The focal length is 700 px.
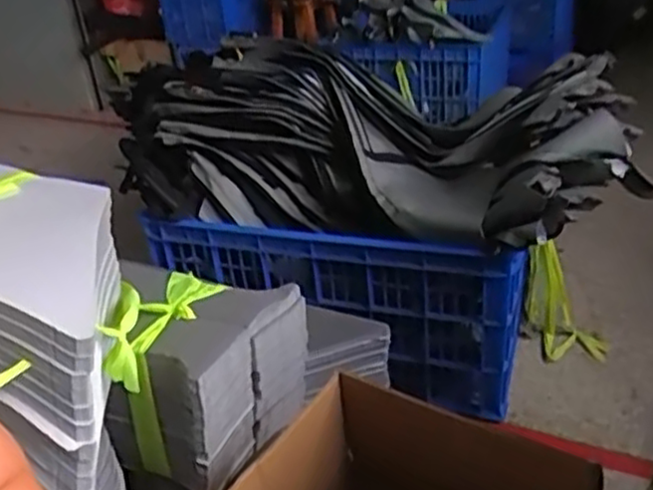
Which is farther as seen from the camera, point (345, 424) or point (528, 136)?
point (528, 136)

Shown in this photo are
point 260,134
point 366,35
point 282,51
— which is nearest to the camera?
point 260,134

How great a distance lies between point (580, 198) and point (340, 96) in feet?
1.850

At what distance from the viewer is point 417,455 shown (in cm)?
88.0

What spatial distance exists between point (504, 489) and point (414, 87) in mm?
1804

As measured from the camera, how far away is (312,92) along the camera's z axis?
1544 millimetres

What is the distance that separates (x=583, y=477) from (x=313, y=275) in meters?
0.783

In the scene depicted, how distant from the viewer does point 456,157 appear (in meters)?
1.421

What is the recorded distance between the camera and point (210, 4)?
2.785 m

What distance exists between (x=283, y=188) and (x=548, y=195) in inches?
23.33

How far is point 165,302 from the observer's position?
0.986 metres

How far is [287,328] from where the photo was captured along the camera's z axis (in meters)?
1.017

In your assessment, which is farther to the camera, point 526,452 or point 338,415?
point 338,415

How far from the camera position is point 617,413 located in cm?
142.8

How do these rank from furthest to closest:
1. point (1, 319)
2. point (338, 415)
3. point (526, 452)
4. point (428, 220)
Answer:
point (428, 220) → point (338, 415) → point (526, 452) → point (1, 319)

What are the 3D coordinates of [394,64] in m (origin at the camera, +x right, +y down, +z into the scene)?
(0.235, -0.623, 2.393)

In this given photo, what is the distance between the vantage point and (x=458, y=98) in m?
2.321

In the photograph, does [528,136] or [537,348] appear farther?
[537,348]

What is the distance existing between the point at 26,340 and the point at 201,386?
0.225 metres

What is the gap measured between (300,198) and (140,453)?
722 mm

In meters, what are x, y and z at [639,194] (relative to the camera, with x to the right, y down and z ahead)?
(0.703, -0.113, 1.535)

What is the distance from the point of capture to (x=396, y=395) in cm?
85.8

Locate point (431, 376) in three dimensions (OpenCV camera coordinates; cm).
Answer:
(21.9, 27.5, 144.5)
